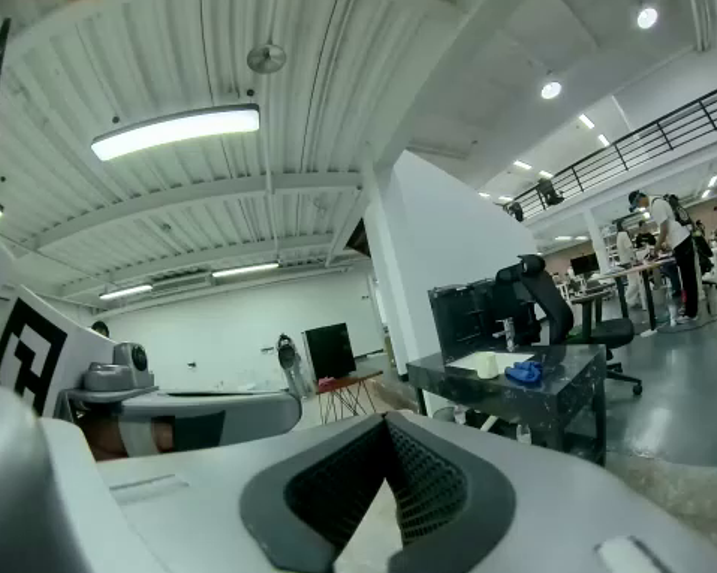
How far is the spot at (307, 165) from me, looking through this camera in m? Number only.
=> 2.23
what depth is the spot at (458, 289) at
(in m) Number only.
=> 2.13
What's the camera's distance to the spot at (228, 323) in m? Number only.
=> 4.52
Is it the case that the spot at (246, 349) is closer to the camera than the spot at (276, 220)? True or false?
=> False
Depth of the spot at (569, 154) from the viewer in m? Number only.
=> 4.14
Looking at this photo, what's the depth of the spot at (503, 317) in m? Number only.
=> 2.15
